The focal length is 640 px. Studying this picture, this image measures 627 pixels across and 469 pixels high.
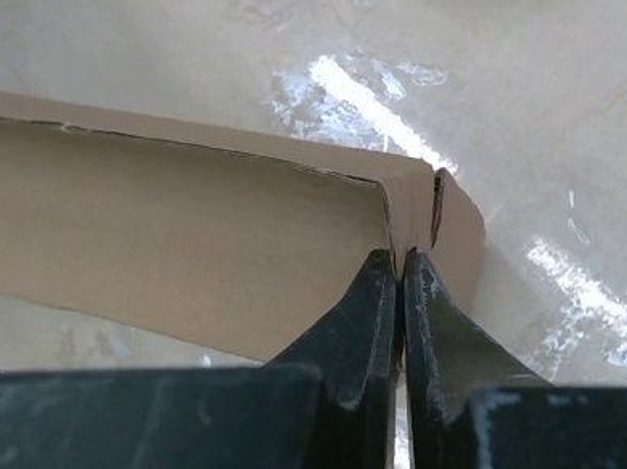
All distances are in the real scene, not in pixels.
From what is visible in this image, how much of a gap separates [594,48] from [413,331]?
315 mm

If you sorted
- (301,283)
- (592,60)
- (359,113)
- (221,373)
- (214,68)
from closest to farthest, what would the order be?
(221,373), (301,283), (592,60), (359,113), (214,68)

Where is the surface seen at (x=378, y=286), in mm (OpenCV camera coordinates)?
(12, 9, 116)

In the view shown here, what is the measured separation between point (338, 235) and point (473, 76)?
0.247 meters

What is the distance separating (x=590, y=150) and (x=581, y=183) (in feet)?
0.067

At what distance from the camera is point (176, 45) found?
447 millimetres

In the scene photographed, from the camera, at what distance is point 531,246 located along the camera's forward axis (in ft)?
1.118

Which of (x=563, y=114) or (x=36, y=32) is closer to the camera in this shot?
(x=563, y=114)

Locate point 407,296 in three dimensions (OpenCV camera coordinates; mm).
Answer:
(17, 11, 114)

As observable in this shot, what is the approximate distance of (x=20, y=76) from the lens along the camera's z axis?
49.0 centimetres

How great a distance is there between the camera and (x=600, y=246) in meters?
0.328

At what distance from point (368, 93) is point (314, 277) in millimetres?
249

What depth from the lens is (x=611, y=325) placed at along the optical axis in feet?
1.049

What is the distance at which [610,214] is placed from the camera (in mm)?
328

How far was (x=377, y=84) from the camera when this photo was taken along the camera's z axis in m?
0.389

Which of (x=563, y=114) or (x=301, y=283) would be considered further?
(x=563, y=114)

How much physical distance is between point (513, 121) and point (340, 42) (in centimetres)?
12.5

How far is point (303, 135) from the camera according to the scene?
40.0 cm

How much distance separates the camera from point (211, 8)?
0.442 m

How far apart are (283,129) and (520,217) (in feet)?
0.521

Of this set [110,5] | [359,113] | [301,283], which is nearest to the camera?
[301,283]

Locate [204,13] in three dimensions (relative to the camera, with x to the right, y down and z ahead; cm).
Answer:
(-7.5, -15.4, 44.4)

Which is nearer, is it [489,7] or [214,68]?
[489,7]
